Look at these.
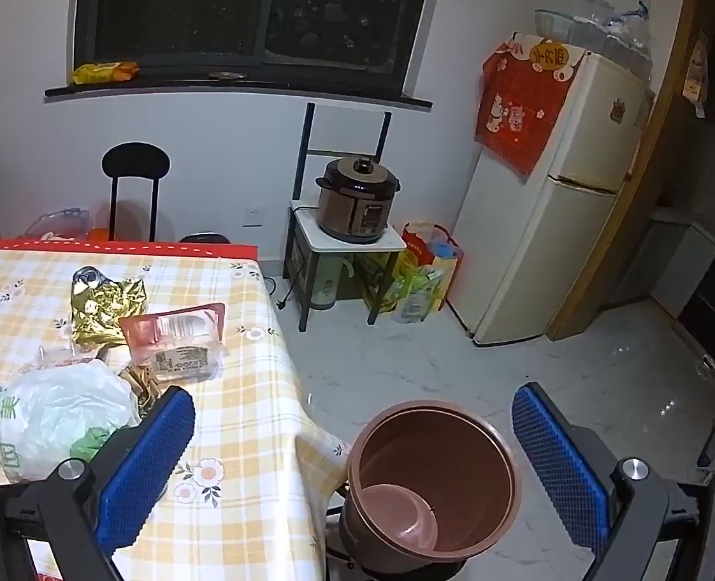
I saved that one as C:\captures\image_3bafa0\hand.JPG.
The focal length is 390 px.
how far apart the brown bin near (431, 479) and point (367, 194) 3.1 ft
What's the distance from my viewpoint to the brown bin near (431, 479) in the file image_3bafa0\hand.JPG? 2.1 ft
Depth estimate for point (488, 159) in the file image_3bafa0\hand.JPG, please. 5.2 ft
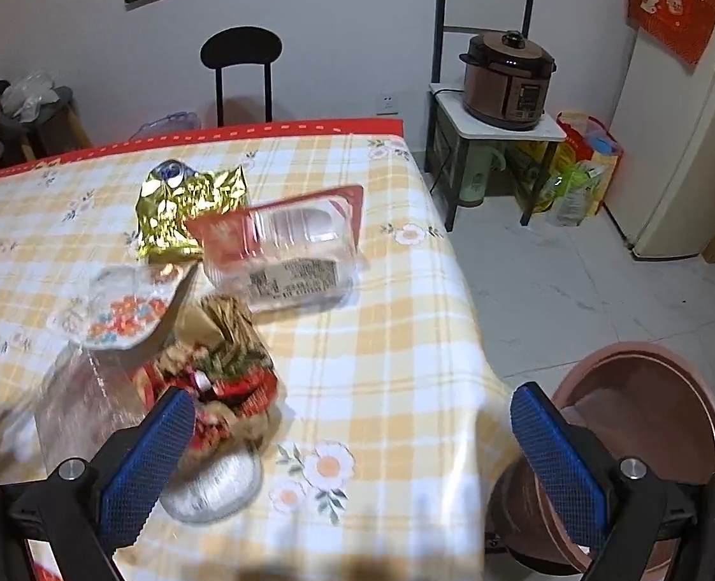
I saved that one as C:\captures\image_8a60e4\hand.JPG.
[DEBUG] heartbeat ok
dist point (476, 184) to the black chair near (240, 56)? 3.1 ft
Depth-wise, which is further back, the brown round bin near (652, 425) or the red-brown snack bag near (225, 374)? the brown round bin
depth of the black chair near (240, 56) 3.0 ft
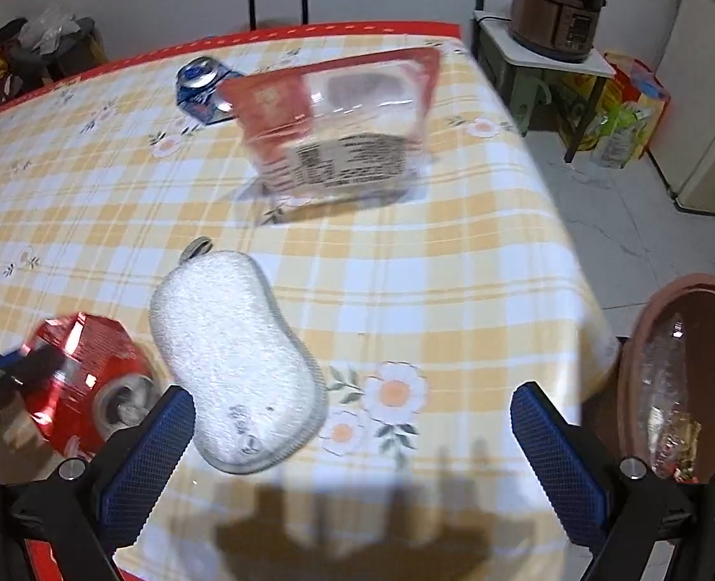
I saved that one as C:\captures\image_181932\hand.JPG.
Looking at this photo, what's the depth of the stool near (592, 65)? 2.9 ft
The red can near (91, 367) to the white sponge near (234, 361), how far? 0.3 ft
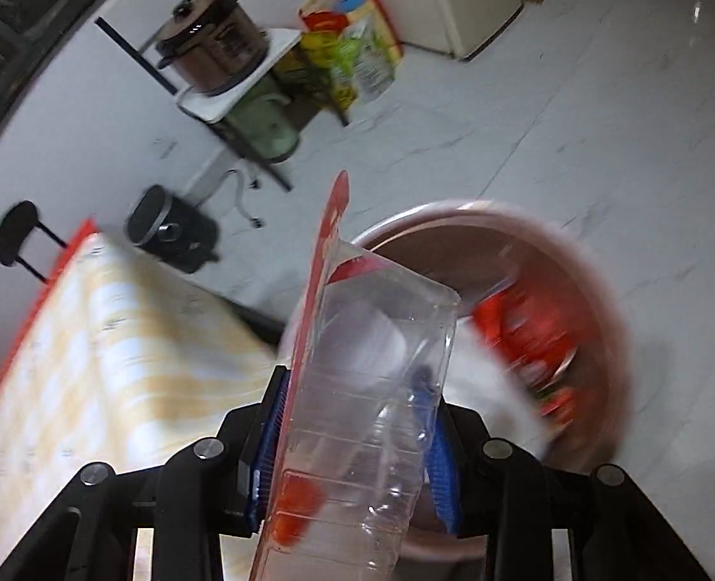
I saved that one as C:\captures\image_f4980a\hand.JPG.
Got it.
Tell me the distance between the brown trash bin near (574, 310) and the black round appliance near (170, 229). 4.1 ft
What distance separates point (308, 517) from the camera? 0.3 ft
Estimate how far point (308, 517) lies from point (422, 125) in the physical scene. 4.2 ft
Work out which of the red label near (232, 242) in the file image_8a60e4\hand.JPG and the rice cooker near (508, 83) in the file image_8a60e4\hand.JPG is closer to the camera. the red label
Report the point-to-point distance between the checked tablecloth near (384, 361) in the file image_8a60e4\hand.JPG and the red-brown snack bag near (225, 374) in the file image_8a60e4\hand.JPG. 0.4 ft
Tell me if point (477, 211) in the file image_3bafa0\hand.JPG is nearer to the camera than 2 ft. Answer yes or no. no
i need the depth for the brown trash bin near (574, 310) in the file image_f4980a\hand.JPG 0.9 ft
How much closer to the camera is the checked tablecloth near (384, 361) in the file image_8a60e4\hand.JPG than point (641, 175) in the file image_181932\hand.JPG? 3.0 ft
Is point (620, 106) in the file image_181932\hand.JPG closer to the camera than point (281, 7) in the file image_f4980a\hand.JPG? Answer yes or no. yes
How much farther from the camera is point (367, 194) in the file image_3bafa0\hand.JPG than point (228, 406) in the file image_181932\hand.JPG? 3.6 ft
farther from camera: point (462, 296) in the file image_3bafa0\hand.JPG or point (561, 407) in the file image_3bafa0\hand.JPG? point (462, 296) in the file image_3bafa0\hand.JPG
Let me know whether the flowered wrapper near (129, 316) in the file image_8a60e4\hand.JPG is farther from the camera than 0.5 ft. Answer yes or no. yes
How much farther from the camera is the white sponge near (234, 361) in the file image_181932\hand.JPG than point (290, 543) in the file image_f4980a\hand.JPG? 0.5 ft
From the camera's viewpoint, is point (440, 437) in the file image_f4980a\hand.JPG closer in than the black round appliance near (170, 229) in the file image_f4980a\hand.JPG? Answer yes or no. yes
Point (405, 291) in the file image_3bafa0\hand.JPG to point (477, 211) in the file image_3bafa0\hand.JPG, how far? 1.6 ft
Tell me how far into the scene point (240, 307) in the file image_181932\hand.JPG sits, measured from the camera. 0.8 ft
